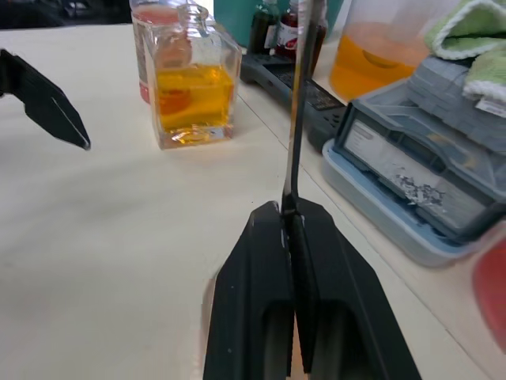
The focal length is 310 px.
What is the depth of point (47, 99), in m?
0.174
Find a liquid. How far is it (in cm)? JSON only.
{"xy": [195, 94], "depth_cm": 32.5}
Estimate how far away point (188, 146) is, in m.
0.369
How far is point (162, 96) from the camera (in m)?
0.315
